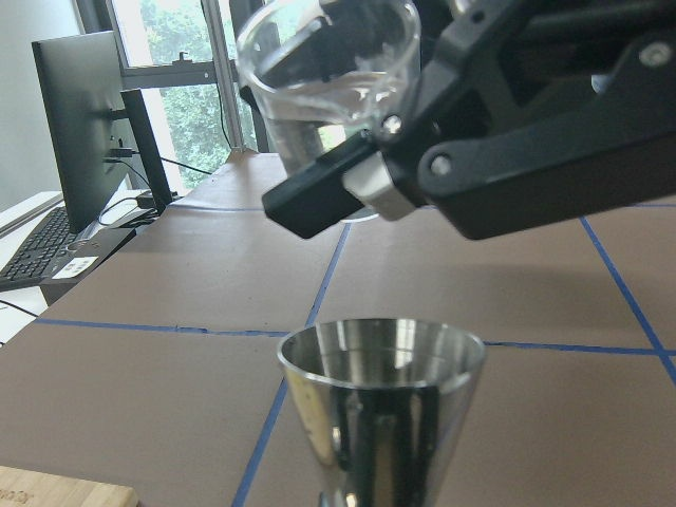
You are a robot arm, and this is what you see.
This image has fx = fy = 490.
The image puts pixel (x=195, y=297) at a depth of seventy-one centimetres.
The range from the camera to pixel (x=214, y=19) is one hundred nineteen centimetres.
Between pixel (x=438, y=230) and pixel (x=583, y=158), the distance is seventy-five centimetres.
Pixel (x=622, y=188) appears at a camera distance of eleven centimetres.
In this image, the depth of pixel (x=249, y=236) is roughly eighty-eight centimetres.
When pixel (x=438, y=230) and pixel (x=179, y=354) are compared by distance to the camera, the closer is pixel (x=179, y=354).
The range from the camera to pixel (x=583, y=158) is ten centimetres.
